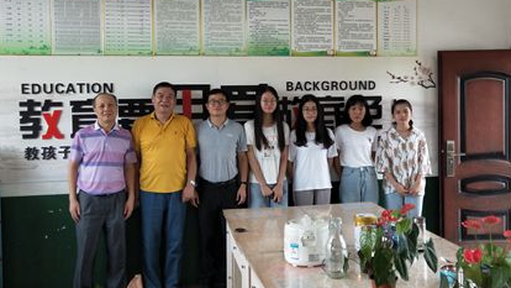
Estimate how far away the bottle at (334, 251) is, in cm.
234.4
